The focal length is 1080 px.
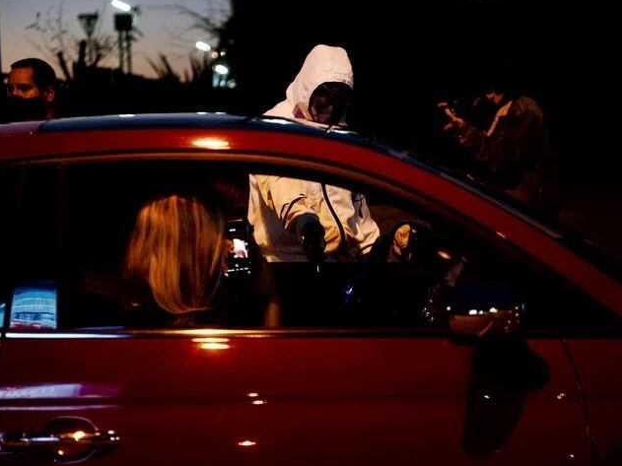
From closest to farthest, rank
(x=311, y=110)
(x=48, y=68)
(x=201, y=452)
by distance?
(x=201, y=452) < (x=311, y=110) < (x=48, y=68)

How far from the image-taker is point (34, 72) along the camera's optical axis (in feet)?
18.6

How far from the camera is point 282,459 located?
2.49 metres

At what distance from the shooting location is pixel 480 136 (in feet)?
23.6

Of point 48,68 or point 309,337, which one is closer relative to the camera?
point 309,337

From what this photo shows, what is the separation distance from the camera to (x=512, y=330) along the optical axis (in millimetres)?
2518

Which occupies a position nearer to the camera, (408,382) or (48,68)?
(408,382)

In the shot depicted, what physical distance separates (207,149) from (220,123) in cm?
14

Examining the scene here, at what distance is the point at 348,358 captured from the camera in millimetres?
2578

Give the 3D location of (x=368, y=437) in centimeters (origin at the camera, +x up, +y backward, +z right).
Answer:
(-48, -251, 13)

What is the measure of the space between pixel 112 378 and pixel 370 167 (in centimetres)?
81

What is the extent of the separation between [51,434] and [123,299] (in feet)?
1.67

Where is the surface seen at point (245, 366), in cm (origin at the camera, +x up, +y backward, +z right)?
(-31, -255, -15)

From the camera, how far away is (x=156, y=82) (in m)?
16.3

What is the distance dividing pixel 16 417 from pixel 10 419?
0.01 meters

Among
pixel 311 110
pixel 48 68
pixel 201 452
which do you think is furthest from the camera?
pixel 48 68

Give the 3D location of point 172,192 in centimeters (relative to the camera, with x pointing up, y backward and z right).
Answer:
(11, -297, -38)

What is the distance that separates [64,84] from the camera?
14.3 m

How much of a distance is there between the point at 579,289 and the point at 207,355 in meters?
0.92

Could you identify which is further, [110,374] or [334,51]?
[334,51]

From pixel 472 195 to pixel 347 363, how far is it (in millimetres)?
536

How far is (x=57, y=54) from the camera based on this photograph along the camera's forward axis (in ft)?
50.7

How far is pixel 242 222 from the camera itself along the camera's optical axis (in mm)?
3841
